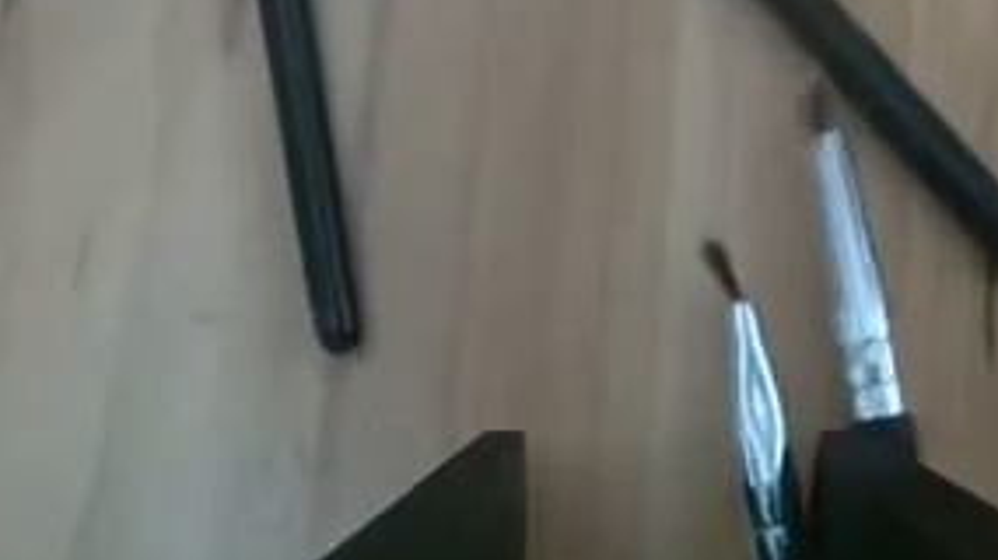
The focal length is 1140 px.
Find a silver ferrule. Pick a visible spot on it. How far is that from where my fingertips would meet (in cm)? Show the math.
Where the fingertips would meet: at (693, 486), depth ~ 11.0 cm
Silver ferrule: at (849, 253), depth ~ 11.5 cm
Forward = object depth - fingertip depth = 11.5 - 11.0 = 0.5 cm
Right of the fingertips ~ 1.6 cm
Down from the fingertips ~ -2.3 cm
Total distance = sqrt(forward**2 + right**2 + down**2) = sqrt(0.5**2 + 1.6**2 + (-2.3)**2) = 2.8 cm
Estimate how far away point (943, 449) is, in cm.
11.2
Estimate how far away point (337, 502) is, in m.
0.113
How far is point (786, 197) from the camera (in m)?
0.119
